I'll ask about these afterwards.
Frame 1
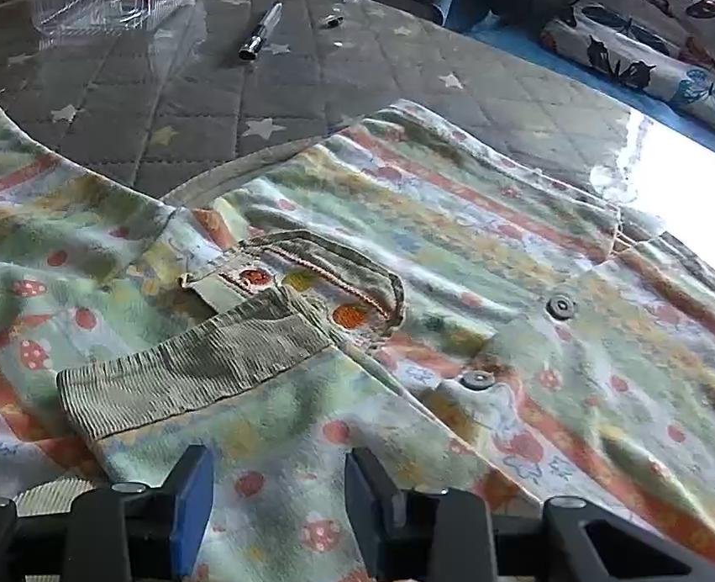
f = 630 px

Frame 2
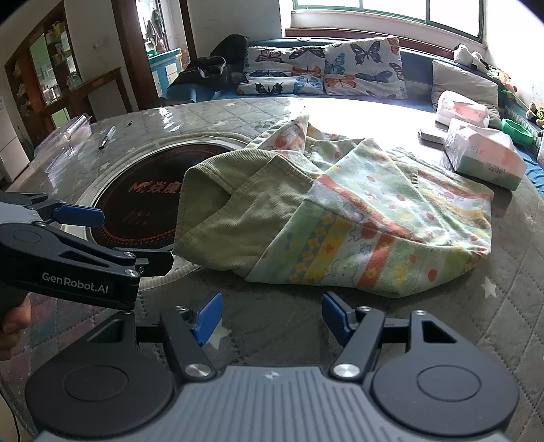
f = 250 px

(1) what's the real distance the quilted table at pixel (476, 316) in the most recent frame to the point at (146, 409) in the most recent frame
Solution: Approximately 9.1 inches.
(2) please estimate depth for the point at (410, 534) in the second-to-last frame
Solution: Approximately 3.5 inches.
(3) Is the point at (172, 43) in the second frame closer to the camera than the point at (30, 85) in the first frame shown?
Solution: No.
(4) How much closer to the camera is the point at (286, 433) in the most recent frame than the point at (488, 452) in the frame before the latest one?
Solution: 7.2 inches.
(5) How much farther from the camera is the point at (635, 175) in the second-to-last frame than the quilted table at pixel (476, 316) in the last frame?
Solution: 9.9 inches.
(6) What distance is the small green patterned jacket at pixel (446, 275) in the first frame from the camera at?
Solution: Approximately 11.7 inches.
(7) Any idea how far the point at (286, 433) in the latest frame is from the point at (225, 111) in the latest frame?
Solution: Approximately 21.6 inches.
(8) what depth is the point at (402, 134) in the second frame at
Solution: Approximately 14.3 inches.
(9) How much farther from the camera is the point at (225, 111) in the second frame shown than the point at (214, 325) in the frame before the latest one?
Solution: 9.8 inches.
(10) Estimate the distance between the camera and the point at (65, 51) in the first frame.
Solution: Approximately 17.6 inches.
